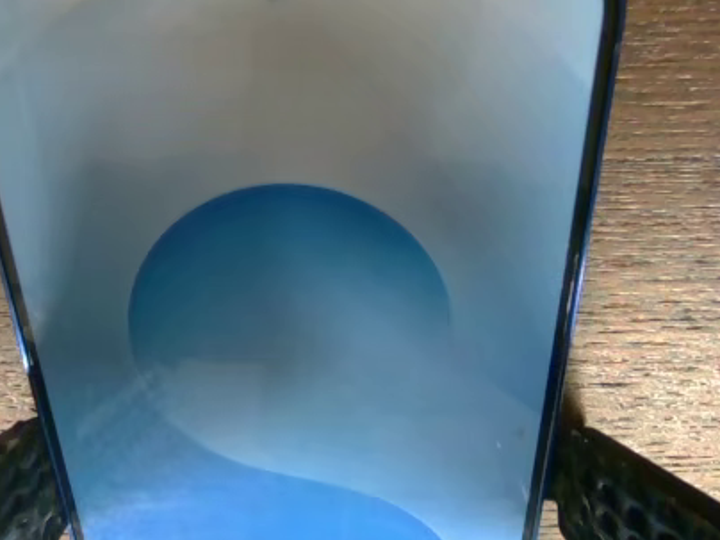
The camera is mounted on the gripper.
Query: Determine the vertical component, in the gripper camera image, of the phone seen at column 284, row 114's offset from the gripper's pointing line.
Result: 5.6cm up
